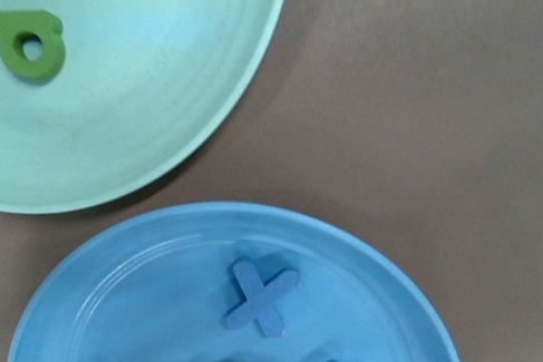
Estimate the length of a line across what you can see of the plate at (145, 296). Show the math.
True size ≈ 16.6 cm
Edge pixels: (25, 312), (453, 349)
Apparent size = √((453 - 25)² + (349 - 312)²) = 430 px
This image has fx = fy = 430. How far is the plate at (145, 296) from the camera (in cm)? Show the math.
Depth = focal length · true size / apparent size = 430 · 16.6 / 430 = 16.6 cm
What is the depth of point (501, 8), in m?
0.164
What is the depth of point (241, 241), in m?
0.172
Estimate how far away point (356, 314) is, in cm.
17.7
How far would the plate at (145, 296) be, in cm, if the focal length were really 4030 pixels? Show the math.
Depth = focal length · true size / apparent size = 4030 · 16.6 / 430 = 155.6 cm
